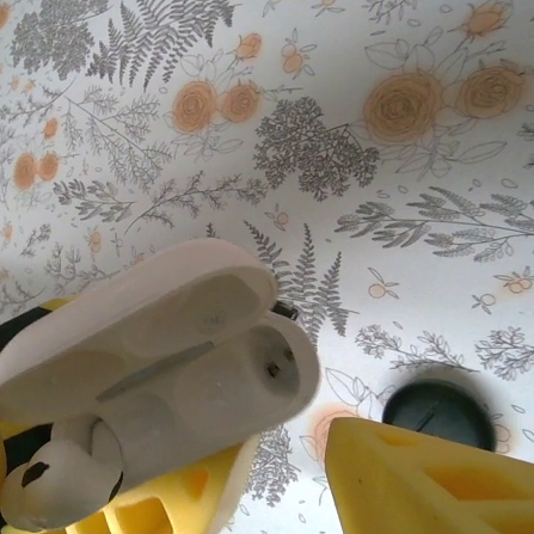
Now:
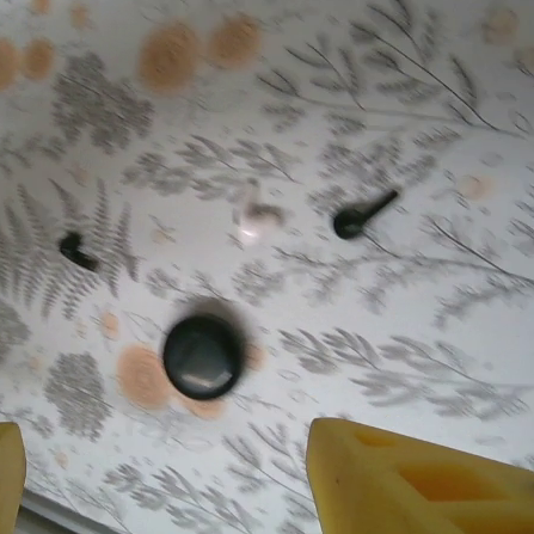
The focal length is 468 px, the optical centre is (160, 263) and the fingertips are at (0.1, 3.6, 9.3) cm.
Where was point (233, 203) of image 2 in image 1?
[480, 262]
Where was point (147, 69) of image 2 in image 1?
[375, 116]
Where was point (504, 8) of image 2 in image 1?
out of view
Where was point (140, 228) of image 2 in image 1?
[353, 280]
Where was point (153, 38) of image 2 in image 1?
[385, 85]
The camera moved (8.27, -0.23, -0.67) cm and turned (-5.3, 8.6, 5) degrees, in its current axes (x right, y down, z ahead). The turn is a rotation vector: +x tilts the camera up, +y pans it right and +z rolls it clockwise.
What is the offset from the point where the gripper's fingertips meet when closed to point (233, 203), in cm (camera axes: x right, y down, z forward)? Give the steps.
Match in image 1: (480, 262)
Lens distortion: small
Without the rotation = (480, 262) rotated by (5.3, -8.6, -5) degrees = (385, 198)
Disparity in x = 385 - 233 = 152 px
Pixels from centre = 385 - 160 = 225 px
Depth = (focal length · move right - pixels from centre · move ahead) / disparity = (468 · 8.27 - 225 · (-0.67)) / 152 = (3870.36 - (-150.75)) / 152 = 4021.11 / 152 = 26.5 cm
Right of the camera = (x - centre x) · depth / focal length = (233 - 160) · 26.5 / 468 = 4.1 cm
Down from the camera = (y - centre y) · depth / focal length = (203 - 263) · 26.5 / 468 = -3.4 cm
Offset = (right, down, depth) - fingertips = (4.1, -3.4, 26.5) - (0.1, 3.6, 9.3) = (4.0, -7.0, 17.2) cm
Would the fingertips close on that exact spot? no
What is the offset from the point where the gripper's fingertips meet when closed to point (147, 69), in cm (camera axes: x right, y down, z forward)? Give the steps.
Match in image 1: (375, 116)
Lens distortion: small
Without the rotation = (375, 116) rotated by (5.3, -8.6, -5) degrees = (286, 61)
Disparity in x = 286 - 147 = 139 px
Pixels from centre = 286 - 160 = 126 px
Depth = (focal length · move right - pixels from centre · move ahead) / disparity = (468 · 8.27 - 126 · (-0.67)) / 139 = (3870.36 - (-84.42)) / 139 = 3954.78 / 139 = 28.5 cm
Right of the camera = (x - centre x) · depth / focal length = (147 - 160) · 28.5 / 468 = -0.8 cm
Down from the camera = (y - centre y) · depth / focal length = (69 - 263) · 28.5 / 468 = -11.8 cm
Offset = (right, down, depth) - fingertips = (-0.8, -11.8, 28.5) - (0.1, 3.6, 9.3) = (-0.9, -15.4, 19.2) cm
Would the fingertips close on that exact spot? no
